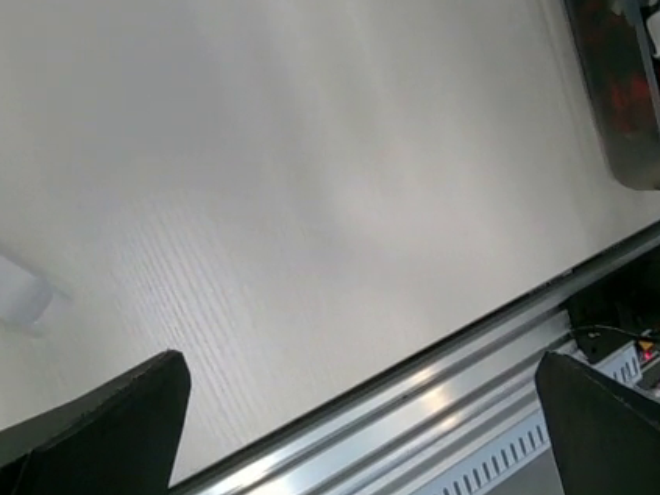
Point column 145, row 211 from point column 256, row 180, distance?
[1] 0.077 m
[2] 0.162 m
1
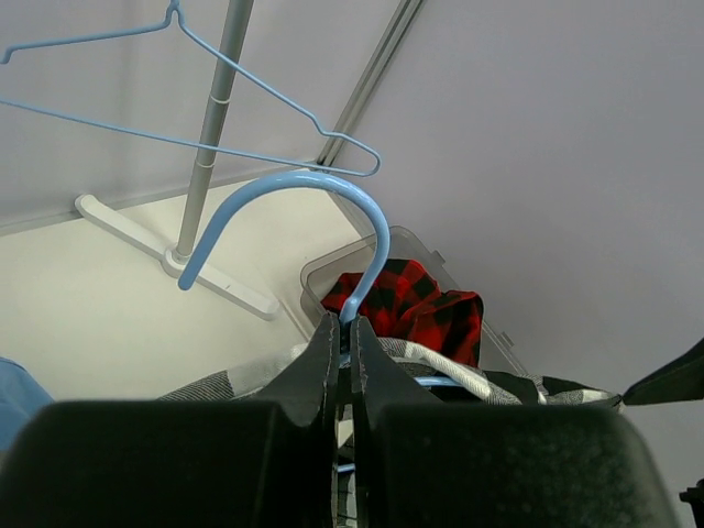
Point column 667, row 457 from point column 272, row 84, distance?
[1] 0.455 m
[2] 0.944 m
2
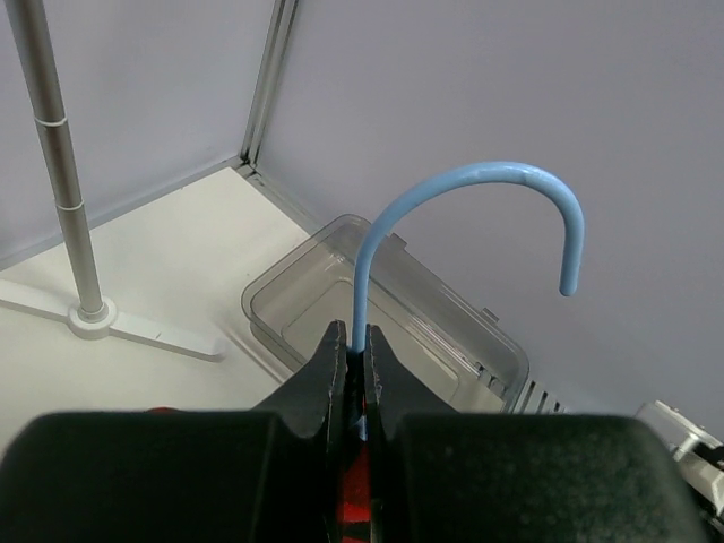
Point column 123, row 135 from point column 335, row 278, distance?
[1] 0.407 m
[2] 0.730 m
1
